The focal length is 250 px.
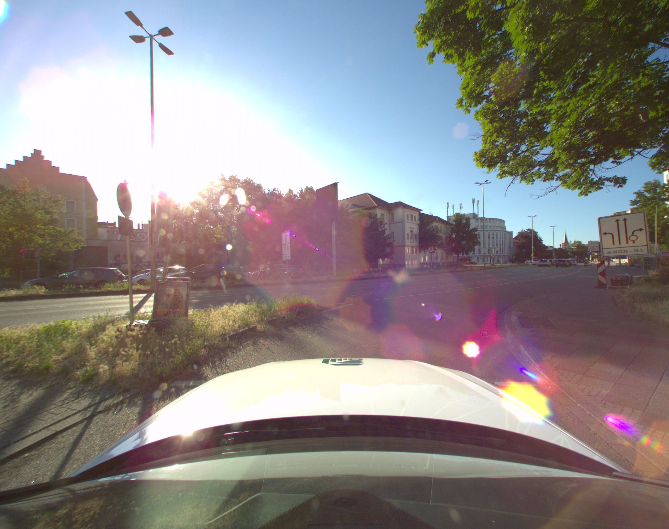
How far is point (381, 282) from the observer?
59.1 feet

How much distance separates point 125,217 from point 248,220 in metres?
41.0

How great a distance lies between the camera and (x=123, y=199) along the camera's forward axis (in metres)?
4.44

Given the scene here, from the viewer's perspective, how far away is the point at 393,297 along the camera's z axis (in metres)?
10.6

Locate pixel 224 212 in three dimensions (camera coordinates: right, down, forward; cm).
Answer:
(-2299, -994, 5031)

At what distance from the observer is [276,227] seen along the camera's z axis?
35648 mm

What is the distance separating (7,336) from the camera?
461cm

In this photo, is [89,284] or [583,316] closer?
[583,316]

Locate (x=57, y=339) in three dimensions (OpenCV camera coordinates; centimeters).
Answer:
(-498, 133, 442)

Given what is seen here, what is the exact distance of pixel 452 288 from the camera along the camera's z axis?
14089 millimetres

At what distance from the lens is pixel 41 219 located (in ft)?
79.5

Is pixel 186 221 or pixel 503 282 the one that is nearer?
pixel 503 282

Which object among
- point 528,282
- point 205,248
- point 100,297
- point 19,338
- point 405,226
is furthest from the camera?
point 405,226

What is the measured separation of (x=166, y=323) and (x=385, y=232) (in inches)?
2010

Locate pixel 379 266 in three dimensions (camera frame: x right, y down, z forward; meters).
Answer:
(8.40, 0.74, 51.66)

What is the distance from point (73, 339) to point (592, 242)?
1957 cm

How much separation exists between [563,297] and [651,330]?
5.10 meters

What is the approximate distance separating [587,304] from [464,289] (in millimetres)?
5842

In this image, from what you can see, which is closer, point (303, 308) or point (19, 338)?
point (19, 338)

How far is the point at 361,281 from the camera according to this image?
60.1 feet

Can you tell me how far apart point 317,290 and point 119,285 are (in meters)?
10.8

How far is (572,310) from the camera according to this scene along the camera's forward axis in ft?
22.9

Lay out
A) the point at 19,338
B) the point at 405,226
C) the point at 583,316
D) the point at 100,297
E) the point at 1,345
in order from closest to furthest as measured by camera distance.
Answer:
1. the point at 1,345
2. the point at 19,338
3. the point at 583,316
4. the point at 100,297
5. the point at 405,226
